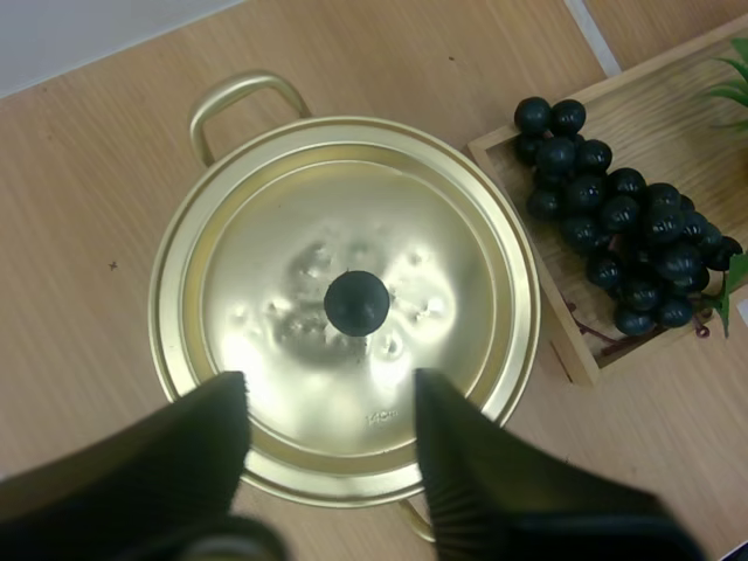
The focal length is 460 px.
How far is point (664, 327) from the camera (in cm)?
27.1
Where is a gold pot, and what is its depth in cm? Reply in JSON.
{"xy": [325, 198], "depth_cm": 20.7}
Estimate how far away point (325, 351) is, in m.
0.195
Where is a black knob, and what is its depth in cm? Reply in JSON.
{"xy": [357, 298], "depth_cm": 17.4}
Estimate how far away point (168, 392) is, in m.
0.188
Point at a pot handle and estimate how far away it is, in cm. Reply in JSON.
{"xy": [224, 94], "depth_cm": 18.4}
